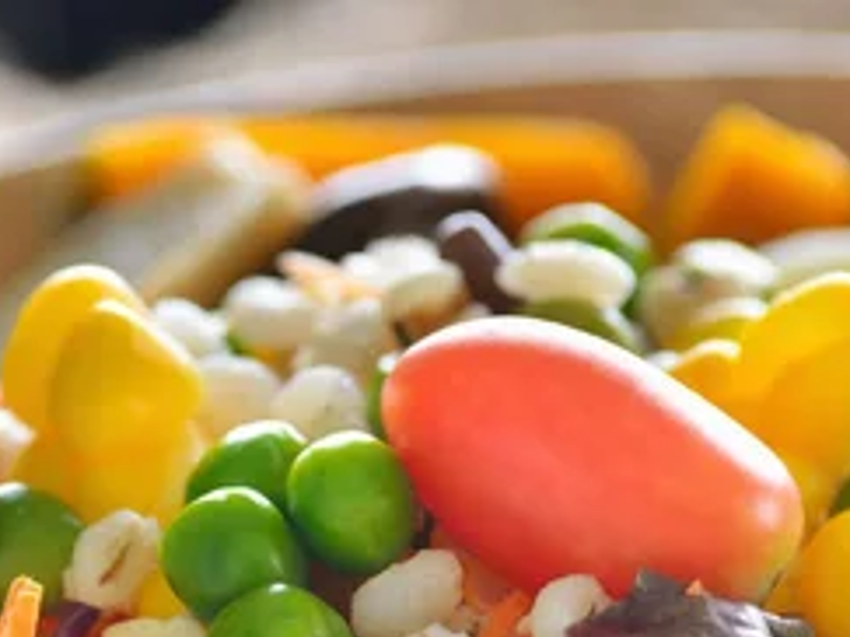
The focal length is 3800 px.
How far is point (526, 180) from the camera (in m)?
0.29
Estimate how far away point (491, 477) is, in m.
0.21
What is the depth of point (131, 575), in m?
0.22
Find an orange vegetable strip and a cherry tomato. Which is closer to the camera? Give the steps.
Orange vegetable strip: at (362, 141), depth ≈ 29.5 cm
Cherry tomato: at (585, 463), depth ≈ 20.8 cm
Depths: 20.8 < 29.5
Closer: cherry tomato
